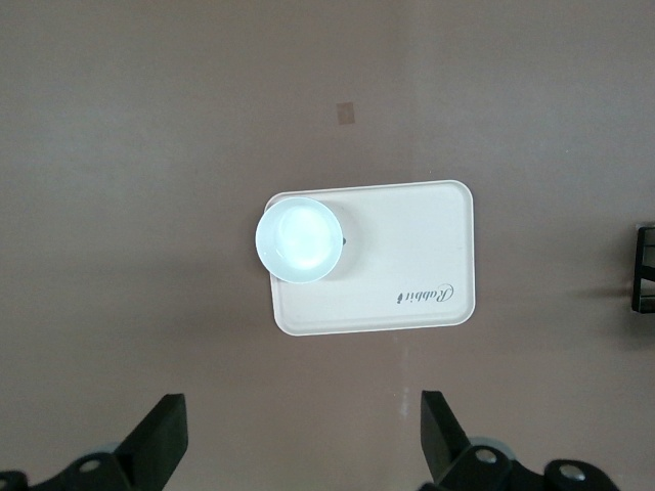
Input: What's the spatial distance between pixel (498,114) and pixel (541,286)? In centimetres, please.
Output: 26.6 cm.
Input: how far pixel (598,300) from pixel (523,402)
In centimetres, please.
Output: 19.7 cm.
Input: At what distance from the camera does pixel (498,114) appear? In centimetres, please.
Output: 56.3 cm.
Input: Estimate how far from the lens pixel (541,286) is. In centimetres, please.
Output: 60.0 cm.
